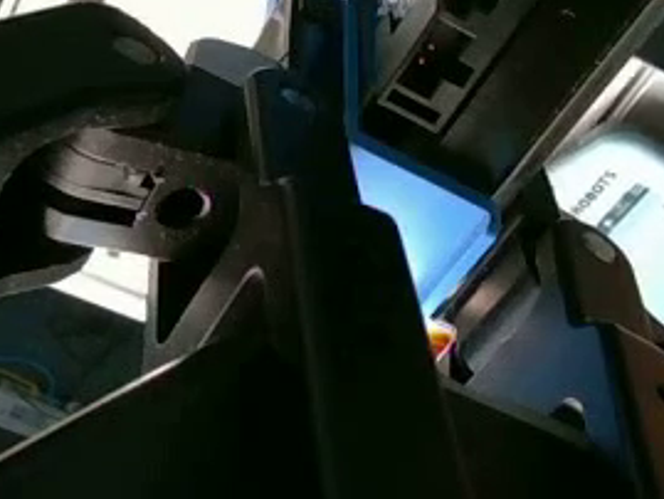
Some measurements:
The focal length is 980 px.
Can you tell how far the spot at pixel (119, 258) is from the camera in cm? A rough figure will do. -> 58 cm.
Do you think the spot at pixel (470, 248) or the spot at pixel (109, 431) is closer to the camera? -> The spot at pixel (109, 431).
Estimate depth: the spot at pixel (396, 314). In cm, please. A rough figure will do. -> 9 cm.
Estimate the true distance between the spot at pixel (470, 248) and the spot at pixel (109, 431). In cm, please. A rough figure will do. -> 7 cm.
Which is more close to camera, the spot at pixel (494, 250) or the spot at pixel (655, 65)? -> The spot at pixel (494, 250).
